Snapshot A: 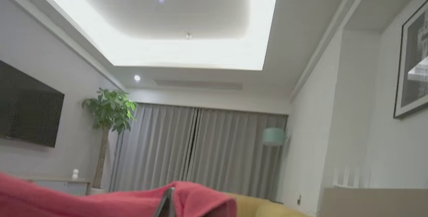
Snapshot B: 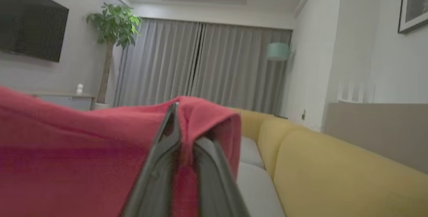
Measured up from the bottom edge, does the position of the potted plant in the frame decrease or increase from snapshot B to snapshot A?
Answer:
decrease
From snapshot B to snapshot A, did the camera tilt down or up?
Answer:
up
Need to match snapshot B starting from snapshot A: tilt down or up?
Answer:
down
